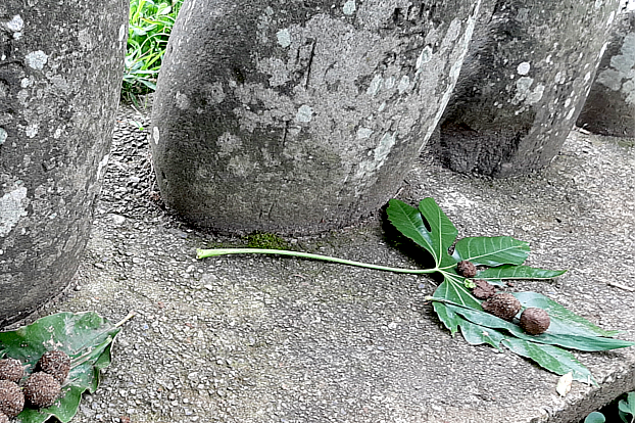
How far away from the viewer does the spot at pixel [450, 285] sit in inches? 40.1
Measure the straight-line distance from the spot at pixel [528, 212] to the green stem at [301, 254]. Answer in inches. 10.6
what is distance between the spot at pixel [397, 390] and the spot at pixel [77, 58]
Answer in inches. 13.2
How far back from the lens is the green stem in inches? 40.5
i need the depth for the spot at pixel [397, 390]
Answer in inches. 35.9
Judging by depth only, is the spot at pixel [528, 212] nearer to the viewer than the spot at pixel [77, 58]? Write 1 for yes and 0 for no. 0
